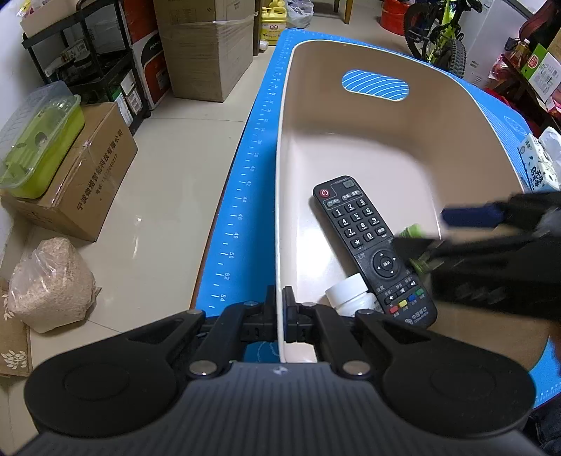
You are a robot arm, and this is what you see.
Measure the black remote control at (372, 245) to the white bottle at (349, 292), straight line. Use cm.
Answer:
About 5.4 cm.
Measure the surface at (86, 198) to the blue mat at (241, 182), straight line. Use cm.
Answer:
About 63.2 cm.
Measure the beige plastic basket at (350, 147) to the surface at (230, 344), straight line. Use cm.
Answer:
About 27.7 cm.
Measure the surface at (170, 211) to the surface at (217, 219), straight line. Use cm.
Answer:
About 58.0 cm.
Measure the surface at (174, 70) to the surface at (238, 431), straight line. Use cm.
Answer:
About 113.7 cm.
What's the z-distance of the white bottle at (349, 292) from the camera? Use cm.
Answer:
About 19.0 cm.
What's the distance from my viewpoint to the blue mat at (241, 182)? Use cm.
Answer:
About 26.3 cm.
